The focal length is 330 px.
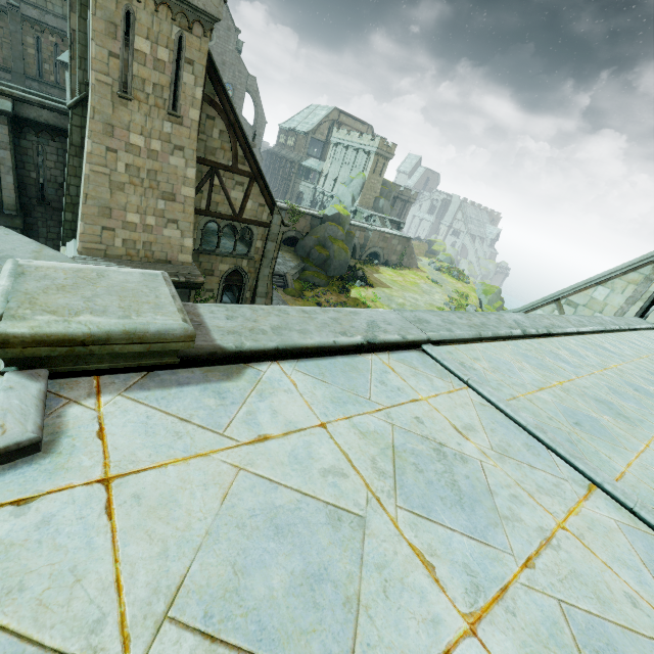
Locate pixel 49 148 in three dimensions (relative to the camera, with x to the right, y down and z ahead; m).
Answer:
(-12.16, -7.81, 14.33)

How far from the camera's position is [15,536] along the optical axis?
1.21 m

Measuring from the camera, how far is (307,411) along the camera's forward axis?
7.59ft

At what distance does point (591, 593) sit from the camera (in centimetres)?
176

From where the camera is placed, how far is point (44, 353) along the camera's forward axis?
1689 millimetres

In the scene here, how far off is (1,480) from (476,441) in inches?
113

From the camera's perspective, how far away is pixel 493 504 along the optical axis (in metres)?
2.10

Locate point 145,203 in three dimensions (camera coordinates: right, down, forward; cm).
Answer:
(-743, -504, 1339)

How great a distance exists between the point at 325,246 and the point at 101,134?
28110mm

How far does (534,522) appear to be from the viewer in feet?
6.81

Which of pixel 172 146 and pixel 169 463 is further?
pixel 172 146

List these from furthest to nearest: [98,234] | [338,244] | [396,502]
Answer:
[338,244]
[98,234]
[396,502]

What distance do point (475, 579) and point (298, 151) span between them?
245 ft

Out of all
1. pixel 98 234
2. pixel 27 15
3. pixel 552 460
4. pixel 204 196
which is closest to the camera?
pixel 552 460

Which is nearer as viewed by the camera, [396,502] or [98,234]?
[396,502]

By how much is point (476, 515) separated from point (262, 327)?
2041 millimetres

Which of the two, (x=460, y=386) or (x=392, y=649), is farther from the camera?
(x=460, y=386)

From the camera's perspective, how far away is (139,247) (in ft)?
45.9

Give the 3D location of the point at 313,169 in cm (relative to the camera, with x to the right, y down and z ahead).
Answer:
(-271, -3105, 6431)

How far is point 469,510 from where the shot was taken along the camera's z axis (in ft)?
6.55

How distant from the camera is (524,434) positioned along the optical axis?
9.71ft

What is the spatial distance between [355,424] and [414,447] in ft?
1.48

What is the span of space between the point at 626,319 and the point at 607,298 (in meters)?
3.53
